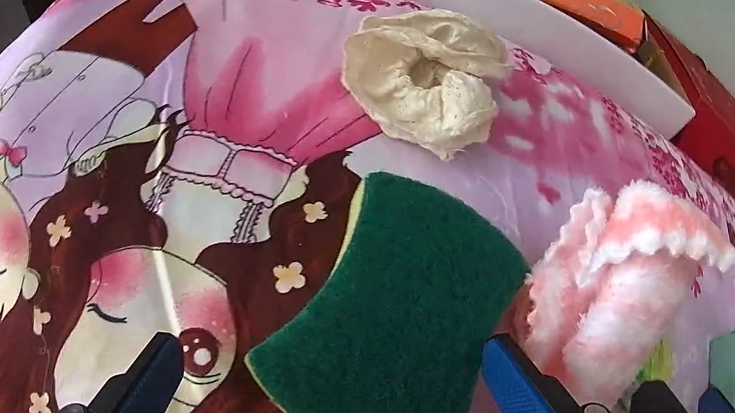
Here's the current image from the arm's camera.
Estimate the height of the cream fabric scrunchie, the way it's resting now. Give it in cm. As it sits, the cream fabric scrunchie is 4 cm tall.
